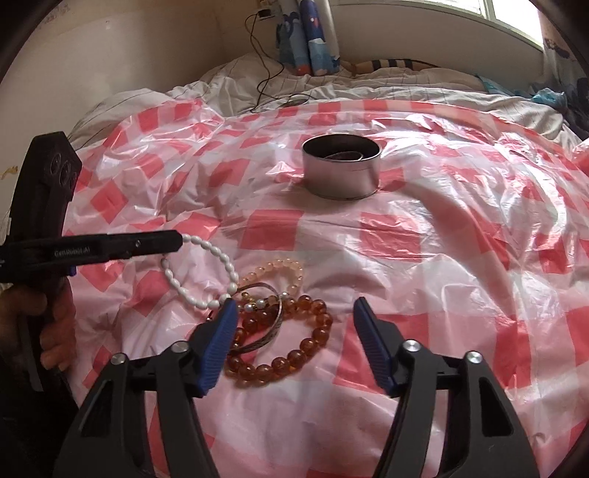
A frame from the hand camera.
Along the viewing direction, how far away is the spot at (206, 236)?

about 25.4 cm

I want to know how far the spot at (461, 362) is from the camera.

about 6.2 cm

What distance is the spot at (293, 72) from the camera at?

about 71.1 cm

